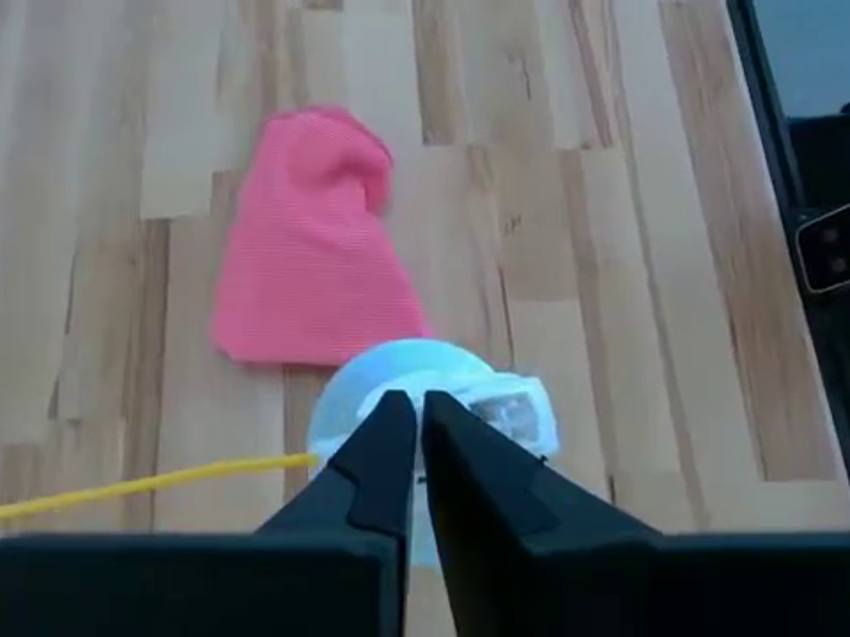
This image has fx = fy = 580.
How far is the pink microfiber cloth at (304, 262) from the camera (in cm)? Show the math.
True size ≈ 14.7 cm
Edges: (273, 117), (327, 363)
Size in pixels = √((327 - 273)² + (363 - 117)²) = 252 px
Distance from the camera = focal length · true size / size in pixels = 580 · 14.7 / 252 = 33.8 cm
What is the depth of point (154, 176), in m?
0.354
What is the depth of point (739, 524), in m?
0.304
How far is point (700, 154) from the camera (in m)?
0.365
